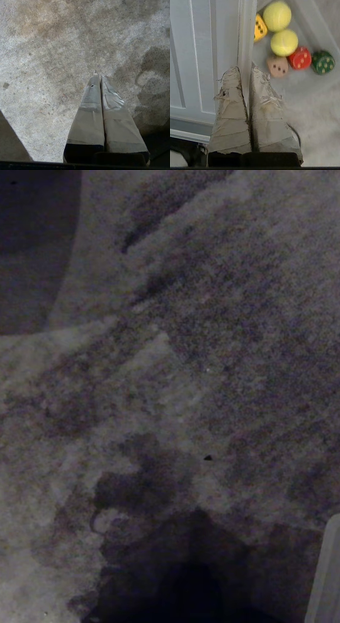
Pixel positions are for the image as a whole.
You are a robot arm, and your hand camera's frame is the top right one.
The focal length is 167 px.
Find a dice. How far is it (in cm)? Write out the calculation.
Location: (300, 57)
Endpoints: (292, 67), (309, 51)
Size in the image = sqrt((309 - 292)**2 + (67 - 51)**2) = 23 px
True size ~ 5.5 cm
Distance = focal length * true size / size in the image = 167 * 5.5 / 23 = 39.9 cm
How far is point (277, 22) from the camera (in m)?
0.366
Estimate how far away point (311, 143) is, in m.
0.594
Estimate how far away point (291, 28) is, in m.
0.428
